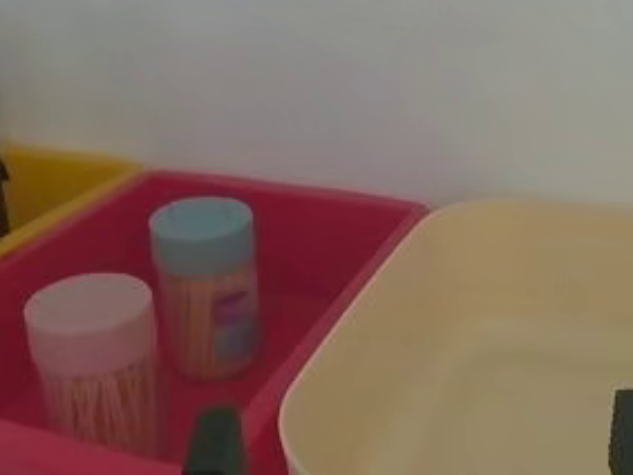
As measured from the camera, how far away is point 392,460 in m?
0.40

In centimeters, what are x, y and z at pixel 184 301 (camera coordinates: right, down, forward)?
(-6.2, 3.1, 42.8)

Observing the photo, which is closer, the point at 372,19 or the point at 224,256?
the point at 224,256

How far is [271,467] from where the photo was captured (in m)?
0.32

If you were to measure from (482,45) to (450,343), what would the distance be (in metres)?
0.15

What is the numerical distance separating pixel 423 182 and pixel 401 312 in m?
0.10

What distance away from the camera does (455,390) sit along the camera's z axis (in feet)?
1.43

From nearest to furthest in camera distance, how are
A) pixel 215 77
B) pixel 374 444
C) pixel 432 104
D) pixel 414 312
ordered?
pixel 374 444 < pixel 414 312 < pixel 432 104 < pixel 215 77

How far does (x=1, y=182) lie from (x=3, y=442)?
25.9 cm

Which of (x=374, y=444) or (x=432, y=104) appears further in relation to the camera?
(x=432, y=104)

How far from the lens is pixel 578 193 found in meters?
0.46

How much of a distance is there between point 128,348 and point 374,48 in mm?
212

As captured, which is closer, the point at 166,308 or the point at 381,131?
the point at 166,308

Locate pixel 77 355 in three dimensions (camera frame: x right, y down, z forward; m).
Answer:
(-0.090, 0.045, 0.343)

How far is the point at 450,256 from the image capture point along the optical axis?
0.45 metres

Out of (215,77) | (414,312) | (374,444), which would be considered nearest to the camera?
(374,444)

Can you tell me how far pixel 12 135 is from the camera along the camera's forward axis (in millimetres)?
594

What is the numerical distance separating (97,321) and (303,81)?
0.20m

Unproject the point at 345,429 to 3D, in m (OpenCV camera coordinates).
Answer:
(0.013, 0.080, 0.367)

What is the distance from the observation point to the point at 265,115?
20.12 inches

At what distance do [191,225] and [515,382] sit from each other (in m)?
0.18

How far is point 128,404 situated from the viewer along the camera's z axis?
358 mm

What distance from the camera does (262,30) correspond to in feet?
1.60
